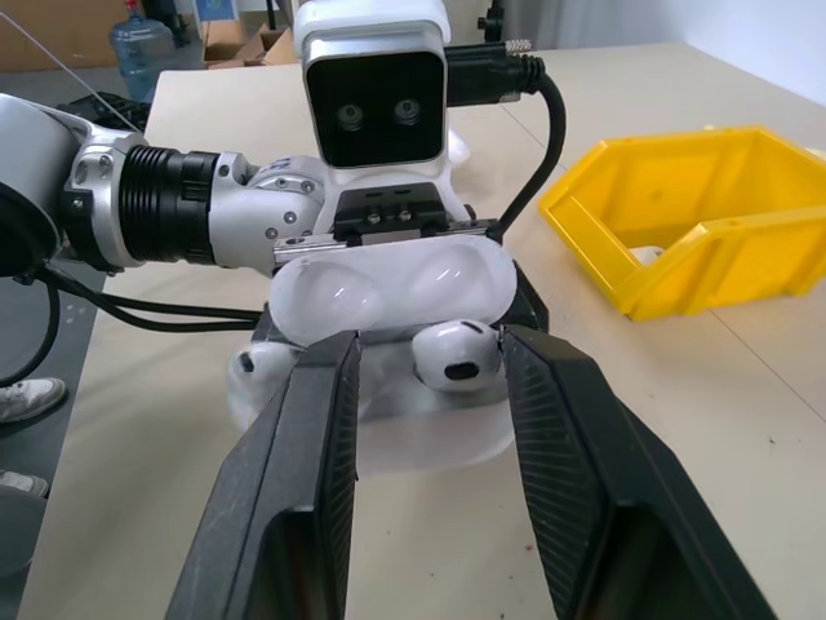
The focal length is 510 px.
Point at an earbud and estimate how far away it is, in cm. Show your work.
Location: (454, 353)
Edge pixels: (452, 320), (460, 392)
Size in pixels = sqrt((460 - 452)^2 + (392 - 320)^2) = 72 px
Real size: about 1.7 cm
Distance = focal length * real size / size in pixels = 510 * 1.7 / 72 = 12.0 cm
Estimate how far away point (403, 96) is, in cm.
14.7
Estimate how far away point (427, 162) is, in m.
0.170
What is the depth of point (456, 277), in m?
0.119
